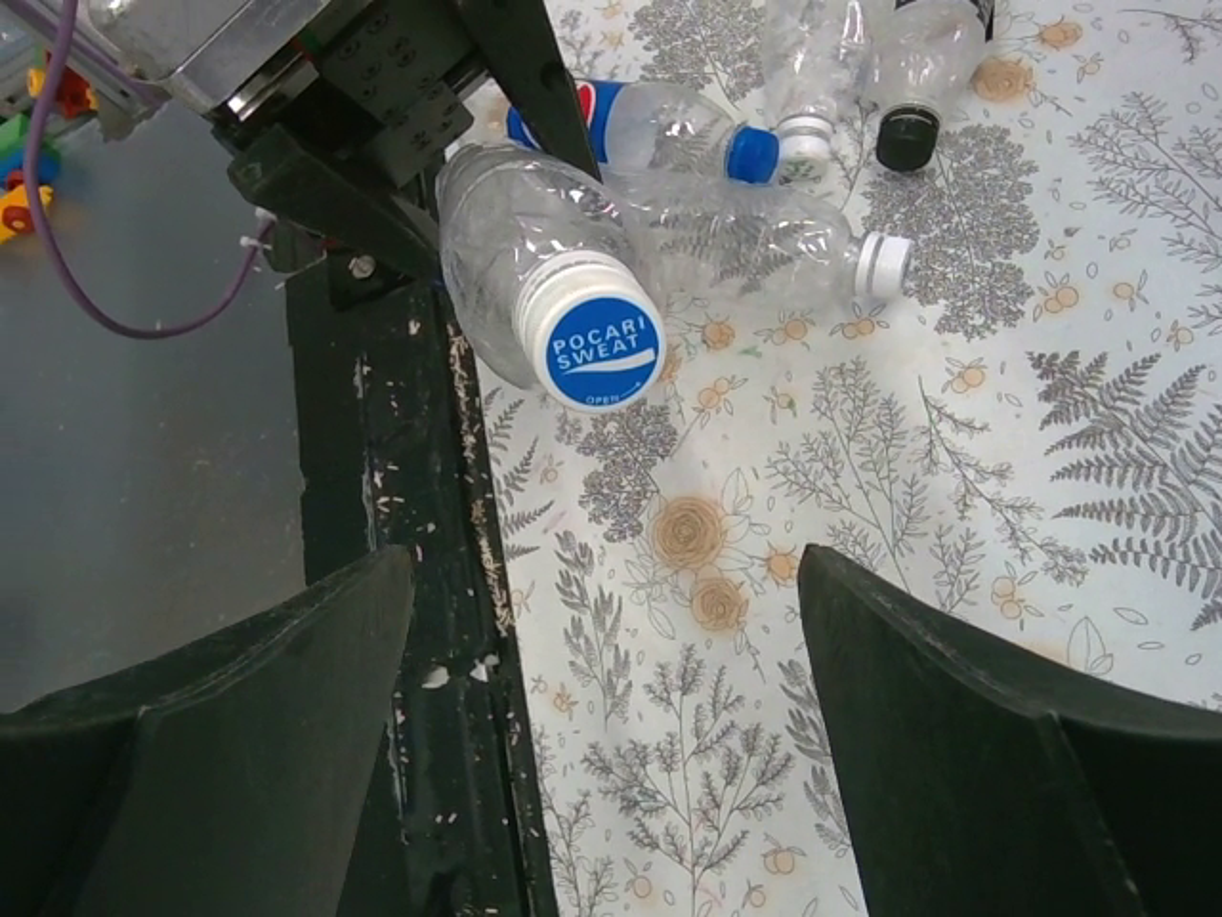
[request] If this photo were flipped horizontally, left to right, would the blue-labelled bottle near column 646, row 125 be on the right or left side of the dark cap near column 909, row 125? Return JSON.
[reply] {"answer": "right"}
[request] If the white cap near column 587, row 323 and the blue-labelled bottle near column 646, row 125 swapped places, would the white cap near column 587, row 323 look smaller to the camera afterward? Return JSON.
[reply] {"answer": "yes"}
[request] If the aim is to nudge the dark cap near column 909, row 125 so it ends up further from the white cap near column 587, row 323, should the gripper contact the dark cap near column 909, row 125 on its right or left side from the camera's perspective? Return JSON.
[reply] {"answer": "left"}
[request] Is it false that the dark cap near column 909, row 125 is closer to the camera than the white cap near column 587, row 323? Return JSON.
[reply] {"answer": "yes"}
